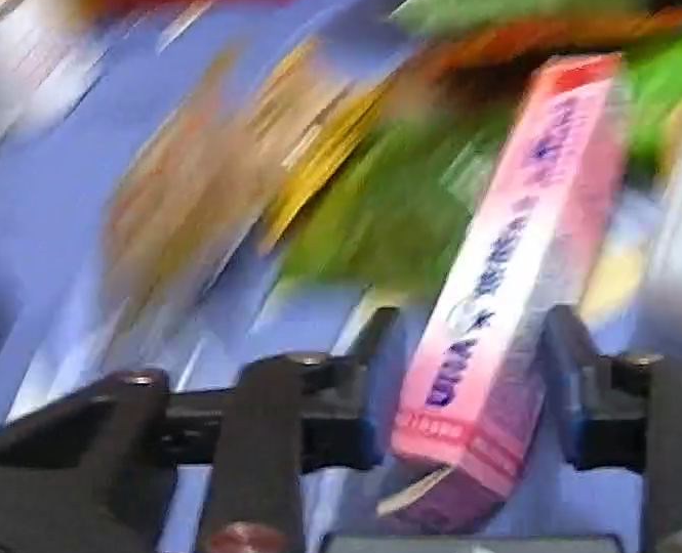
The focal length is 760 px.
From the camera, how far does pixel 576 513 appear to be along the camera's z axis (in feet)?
0.465

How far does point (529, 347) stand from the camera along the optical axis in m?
0.147

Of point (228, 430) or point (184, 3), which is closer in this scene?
point (228, 430)

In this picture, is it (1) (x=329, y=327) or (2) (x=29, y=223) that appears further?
(2) (x=29, y=223)

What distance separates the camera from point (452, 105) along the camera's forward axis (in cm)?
26.7

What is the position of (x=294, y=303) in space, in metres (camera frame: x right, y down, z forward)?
(-0.015, 0.009, 0.248)

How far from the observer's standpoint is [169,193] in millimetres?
260

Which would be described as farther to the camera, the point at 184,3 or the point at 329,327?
the point at 184,3

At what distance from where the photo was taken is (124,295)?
0.266 m

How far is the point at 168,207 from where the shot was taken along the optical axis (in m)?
0.254

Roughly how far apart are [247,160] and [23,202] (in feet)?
0.731

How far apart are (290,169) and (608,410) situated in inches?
7.46

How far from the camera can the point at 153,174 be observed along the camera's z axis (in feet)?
0.930

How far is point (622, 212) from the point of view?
0.207 m

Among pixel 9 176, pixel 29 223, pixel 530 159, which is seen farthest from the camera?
pixel 9 176

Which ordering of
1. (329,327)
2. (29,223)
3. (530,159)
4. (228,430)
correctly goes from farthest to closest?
(29,223), (329,327), (530,159), (228,430)

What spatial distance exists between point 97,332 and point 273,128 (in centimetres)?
10.3

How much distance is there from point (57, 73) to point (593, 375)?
477 mm

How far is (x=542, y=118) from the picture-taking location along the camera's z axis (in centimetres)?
17.6

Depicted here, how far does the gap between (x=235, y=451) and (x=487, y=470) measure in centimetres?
7.1

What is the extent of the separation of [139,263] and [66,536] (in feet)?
0.662

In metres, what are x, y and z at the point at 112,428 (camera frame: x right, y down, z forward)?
(-0.027, 0.018, 0.085)

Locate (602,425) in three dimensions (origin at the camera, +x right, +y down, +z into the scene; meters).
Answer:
(0.033, 0.020, 0.093)
